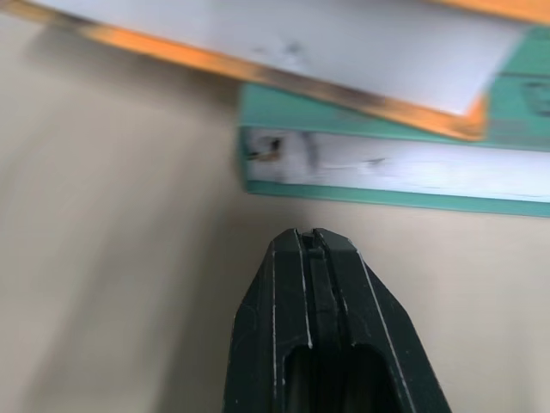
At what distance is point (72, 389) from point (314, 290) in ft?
0.210

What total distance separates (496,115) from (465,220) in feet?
0.117

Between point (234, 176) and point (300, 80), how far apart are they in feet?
0.130

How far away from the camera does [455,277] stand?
0.331ft

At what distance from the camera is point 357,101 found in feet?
0.296

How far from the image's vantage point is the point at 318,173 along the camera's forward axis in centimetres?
10.8

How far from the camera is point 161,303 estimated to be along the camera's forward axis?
0.299 feet

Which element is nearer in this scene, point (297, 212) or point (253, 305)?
point (253, 305)

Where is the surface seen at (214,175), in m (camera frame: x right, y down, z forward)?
(-0.019, -0.011, 0.115)

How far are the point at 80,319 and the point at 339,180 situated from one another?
85mm

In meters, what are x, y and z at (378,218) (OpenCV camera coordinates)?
(0.036, 0.004, 0.111)

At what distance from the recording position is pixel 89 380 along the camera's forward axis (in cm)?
8.1

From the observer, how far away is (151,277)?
95mm

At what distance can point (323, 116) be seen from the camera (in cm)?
9.1

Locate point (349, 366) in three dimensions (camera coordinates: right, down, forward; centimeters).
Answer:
(1.3, 2.7, 5.7)

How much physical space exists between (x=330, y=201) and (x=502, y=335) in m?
0.061

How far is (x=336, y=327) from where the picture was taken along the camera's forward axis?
60 mm

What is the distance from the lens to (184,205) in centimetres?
10.8

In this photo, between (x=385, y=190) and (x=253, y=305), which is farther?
(x=385, y=190)

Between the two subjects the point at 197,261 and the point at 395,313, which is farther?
the point at 197,261

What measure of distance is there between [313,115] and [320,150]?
0.011 meters
